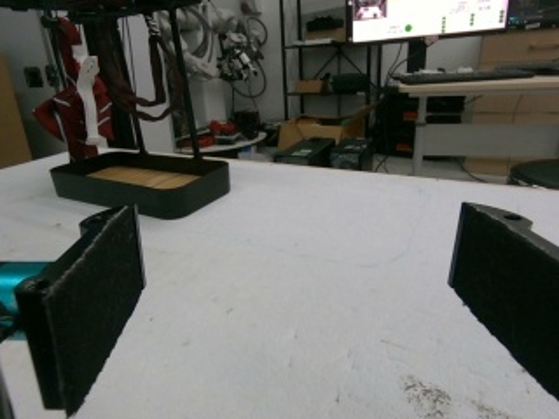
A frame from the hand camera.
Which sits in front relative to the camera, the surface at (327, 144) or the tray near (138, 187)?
The tray near (138, 187), it seems.
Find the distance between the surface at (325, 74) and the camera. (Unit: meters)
It's about 3.177 meters away.
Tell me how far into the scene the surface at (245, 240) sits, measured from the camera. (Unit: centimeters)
29.7 centimeters from the camera.
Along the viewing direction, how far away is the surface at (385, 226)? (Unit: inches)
The surface at (385, 226) sits about 12.2 inches away.
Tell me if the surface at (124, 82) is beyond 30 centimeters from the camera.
Yes.
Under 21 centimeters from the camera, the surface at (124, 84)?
No.
